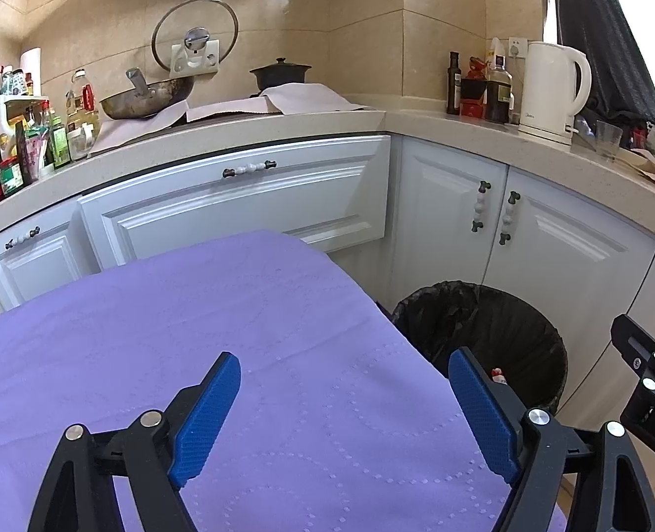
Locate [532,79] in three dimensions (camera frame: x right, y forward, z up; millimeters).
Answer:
(492, 509, 465)

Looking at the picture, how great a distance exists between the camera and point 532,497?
0.128 feet

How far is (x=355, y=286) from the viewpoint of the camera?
36.2 centimetres

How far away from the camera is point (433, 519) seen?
0.137 metres

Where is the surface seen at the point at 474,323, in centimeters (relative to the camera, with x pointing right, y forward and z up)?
(25.1, 47.1, -9.8)

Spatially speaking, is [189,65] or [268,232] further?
[189,65]

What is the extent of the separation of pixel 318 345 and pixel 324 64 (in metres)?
1.273

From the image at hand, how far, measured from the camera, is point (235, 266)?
409 mm

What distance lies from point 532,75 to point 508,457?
2.695 feet

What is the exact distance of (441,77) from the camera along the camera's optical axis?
0.847 m

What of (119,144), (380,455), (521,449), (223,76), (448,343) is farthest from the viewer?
(223,76)

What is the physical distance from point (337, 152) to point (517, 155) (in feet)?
1.375

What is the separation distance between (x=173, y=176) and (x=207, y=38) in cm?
65.2

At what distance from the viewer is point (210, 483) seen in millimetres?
163

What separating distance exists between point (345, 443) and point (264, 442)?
0.061 m

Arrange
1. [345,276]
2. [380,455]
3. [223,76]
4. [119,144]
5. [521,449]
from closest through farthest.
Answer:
[521,449] < [380,455] < [345,276] < [119,144] < [223,76]

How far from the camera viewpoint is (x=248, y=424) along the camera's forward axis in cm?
21.0

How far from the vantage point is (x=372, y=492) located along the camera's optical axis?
6.31 inches

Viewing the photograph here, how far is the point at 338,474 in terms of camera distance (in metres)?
0.173

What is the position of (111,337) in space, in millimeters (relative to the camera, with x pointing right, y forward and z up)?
(-257, 286, -82)

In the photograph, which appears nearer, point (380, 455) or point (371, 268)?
point (380, 455)

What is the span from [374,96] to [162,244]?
0.840 metres

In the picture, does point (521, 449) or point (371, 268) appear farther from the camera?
point (371, 268)
